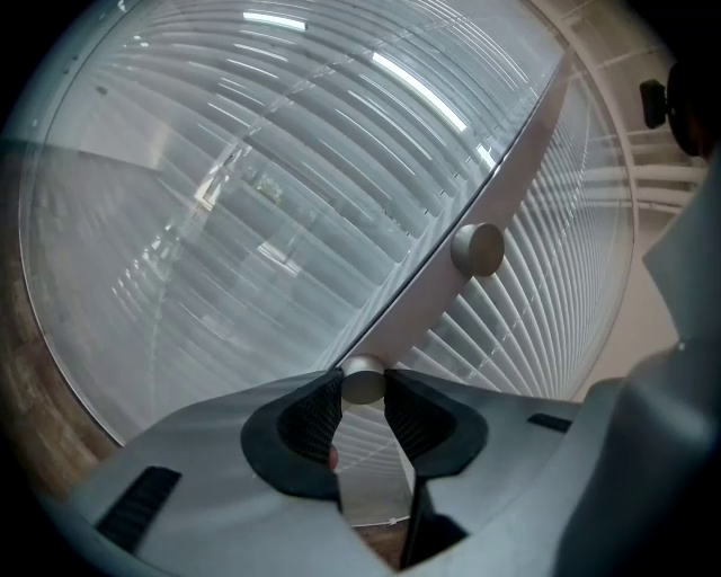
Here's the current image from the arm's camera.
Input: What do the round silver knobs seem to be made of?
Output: Brushed metal
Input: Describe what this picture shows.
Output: A robotic gripper with black finger pads closes around a round silver knob in front of glass panels with white slatted blinds behind them.
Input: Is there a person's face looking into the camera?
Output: No, there is no face looking into the camera.
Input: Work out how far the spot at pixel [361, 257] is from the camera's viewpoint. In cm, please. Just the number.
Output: 12.8
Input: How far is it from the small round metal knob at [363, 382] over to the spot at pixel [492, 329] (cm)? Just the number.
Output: 18.1
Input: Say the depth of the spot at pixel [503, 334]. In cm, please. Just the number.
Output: 18.4
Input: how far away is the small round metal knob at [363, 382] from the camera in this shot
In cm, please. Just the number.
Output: 9.7
